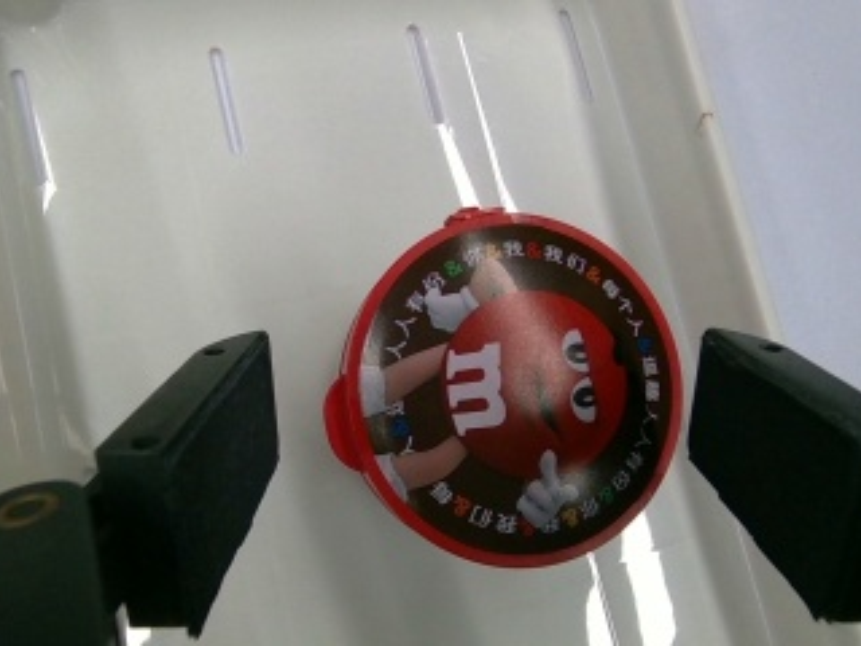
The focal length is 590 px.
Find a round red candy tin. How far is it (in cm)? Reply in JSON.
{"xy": [501, 410], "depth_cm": 10.3}
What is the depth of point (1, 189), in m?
0.16
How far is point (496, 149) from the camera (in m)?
0.20
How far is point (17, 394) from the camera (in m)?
0.16
